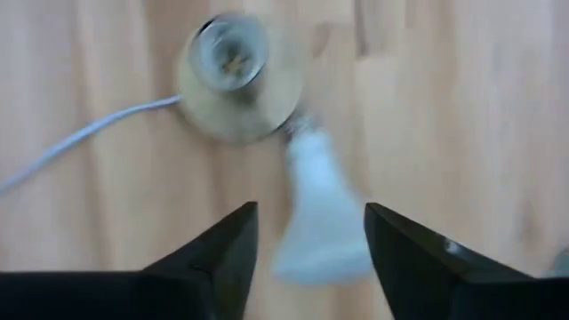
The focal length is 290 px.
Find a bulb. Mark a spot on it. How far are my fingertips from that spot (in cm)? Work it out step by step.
Where the fingertips would meet: pixel (312, 211), depth ≈ 10.9 cm
Bulb: pixel (323, 253), depth ≈ 24.6 cm
Ahead = object depth - fingertip depth = 24.6 - 10.9 = 13.7 cm
Right of the fingertips ≈ 2.2 cm
Down from the fingertips ≈ 6.0 cm
Straight-line distance = √(ahead² + right² + down²) = √(13.7² + 2.2² + 6.0²) = 15.1 cm
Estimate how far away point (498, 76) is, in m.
0.249
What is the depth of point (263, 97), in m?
0.235
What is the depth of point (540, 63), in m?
0.251
